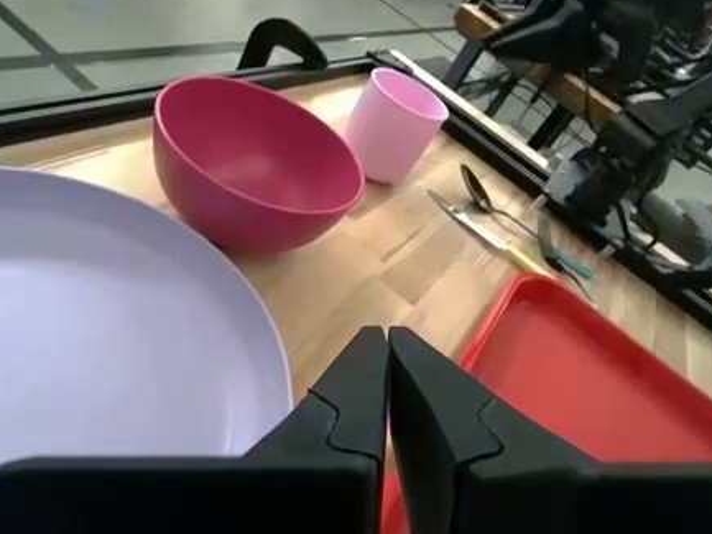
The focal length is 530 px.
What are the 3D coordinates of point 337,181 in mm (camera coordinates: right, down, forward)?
(-14, -65, 408)

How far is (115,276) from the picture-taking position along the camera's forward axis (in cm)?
31.5

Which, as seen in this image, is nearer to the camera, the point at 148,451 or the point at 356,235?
the point at 148,451

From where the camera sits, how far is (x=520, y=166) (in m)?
0.765

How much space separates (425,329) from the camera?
42.6cm

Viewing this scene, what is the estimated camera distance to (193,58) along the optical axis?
8.286ft

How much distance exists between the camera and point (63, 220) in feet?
1.014

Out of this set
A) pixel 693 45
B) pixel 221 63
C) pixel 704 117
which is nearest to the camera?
pixel 693 45

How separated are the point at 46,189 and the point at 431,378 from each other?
30.0cm

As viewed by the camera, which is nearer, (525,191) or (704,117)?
(704,117)

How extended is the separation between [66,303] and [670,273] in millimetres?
698

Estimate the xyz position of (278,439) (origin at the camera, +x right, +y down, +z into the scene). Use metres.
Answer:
(-0.009, 0.021, 0.063)

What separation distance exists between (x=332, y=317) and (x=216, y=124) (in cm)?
17.3

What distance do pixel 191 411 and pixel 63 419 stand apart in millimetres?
62

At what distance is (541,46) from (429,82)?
38.5cm

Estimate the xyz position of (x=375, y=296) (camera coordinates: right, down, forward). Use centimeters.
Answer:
(1.5, 2.4, 42.7)

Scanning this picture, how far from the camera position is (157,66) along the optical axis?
2.333 m

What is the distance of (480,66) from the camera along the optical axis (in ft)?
5.988

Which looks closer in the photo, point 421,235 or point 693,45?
point 421,235

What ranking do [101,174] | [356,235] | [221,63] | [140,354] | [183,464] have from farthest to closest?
[221,63], [356,235], [101,174], [140,354], [183,464]

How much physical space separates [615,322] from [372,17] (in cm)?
431.4

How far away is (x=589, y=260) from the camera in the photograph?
676 millimetres

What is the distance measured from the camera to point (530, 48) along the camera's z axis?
1.607 ft
